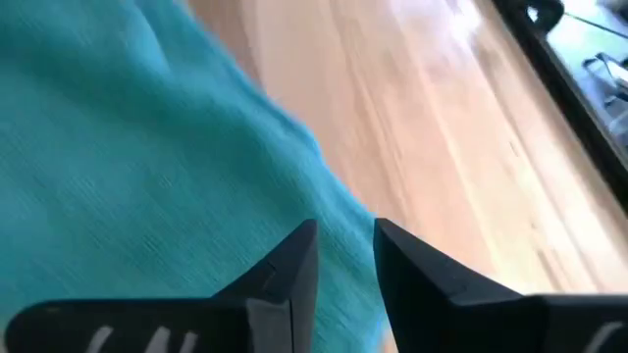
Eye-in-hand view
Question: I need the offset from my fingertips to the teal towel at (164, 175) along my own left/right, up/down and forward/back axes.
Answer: Looks like 77mm left, 8mm up and 35mm forward.

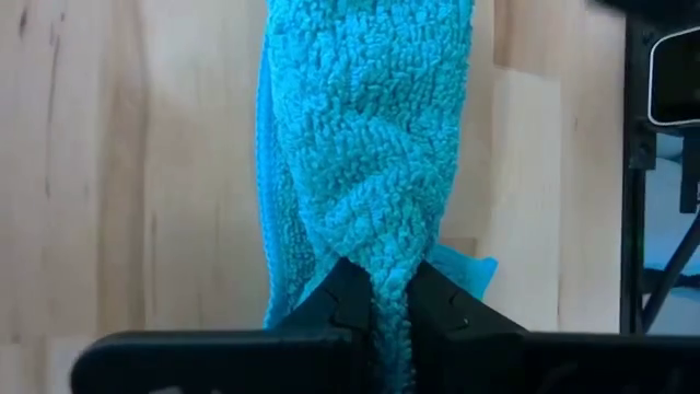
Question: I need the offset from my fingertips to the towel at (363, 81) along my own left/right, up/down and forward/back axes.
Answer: Looks like 7mm left, 53mm up and 8mm forward.

